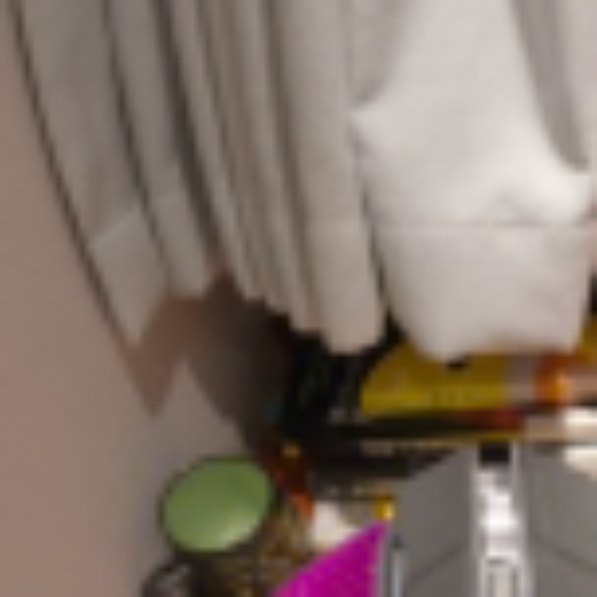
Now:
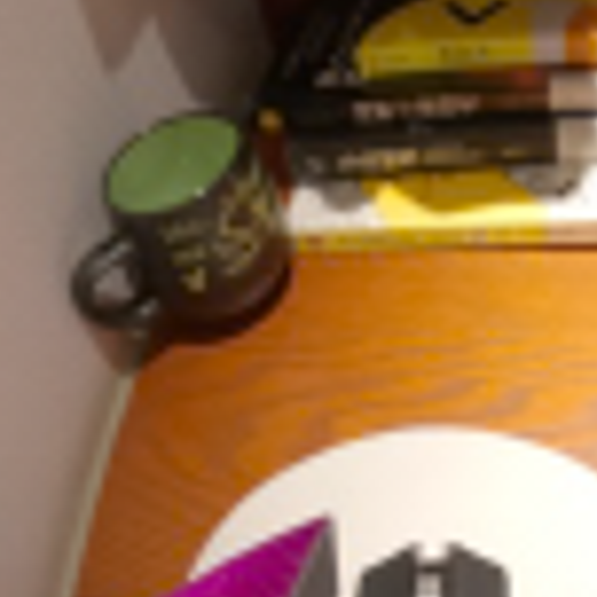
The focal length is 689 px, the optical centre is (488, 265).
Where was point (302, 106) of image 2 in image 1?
[318, 439]
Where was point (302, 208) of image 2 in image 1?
[323, 522]
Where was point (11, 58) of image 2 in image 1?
[78, 429]
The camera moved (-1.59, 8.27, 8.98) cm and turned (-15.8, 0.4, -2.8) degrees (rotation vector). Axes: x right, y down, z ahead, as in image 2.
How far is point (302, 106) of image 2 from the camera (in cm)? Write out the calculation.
Match in image 1: (318, 439)
Lens distortion: too large to triangulate
Estimated depth ≈ 39.6 cm
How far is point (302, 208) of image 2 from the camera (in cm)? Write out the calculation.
Match in image 1: (323, 522)
Lens distortion: too large to triangulate
Estimated depth ≈ 40.4 cm
